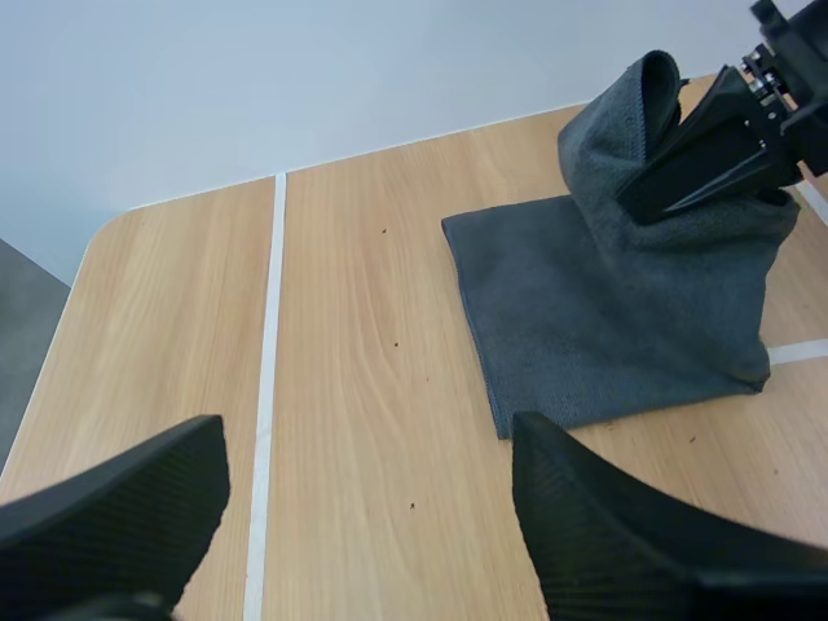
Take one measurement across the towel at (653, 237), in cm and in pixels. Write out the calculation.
True size ≈ 21.6 cm
Edges: (460, 289), (793, 200)
Size in pixels = sqrt((793 - 460)^2 + (289 - 200)^2) = 345 px
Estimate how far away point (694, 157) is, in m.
0.233
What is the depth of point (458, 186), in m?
0.470
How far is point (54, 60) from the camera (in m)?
0.411
